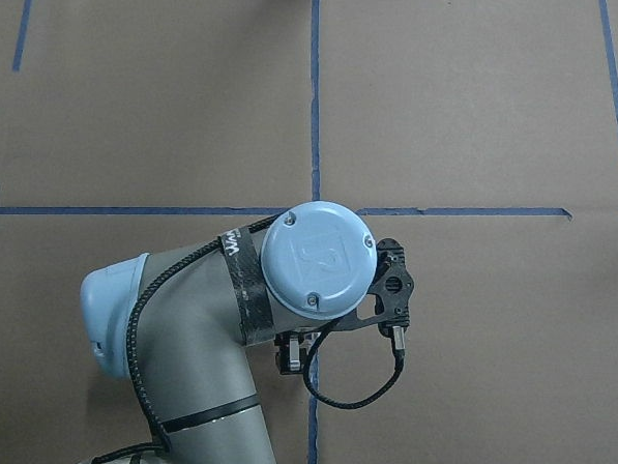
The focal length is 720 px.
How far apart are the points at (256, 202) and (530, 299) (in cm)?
35.4
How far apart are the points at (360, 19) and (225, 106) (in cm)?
23.1
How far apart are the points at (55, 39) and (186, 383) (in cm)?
72.4
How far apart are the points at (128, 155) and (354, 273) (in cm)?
57.8
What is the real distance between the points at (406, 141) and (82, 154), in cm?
41.5
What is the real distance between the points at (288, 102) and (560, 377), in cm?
48.7
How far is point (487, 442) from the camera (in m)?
0.796
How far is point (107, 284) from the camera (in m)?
0.455
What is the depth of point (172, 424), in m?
0.458
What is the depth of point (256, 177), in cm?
91.4
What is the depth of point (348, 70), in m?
0.974
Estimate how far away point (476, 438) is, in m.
0.798
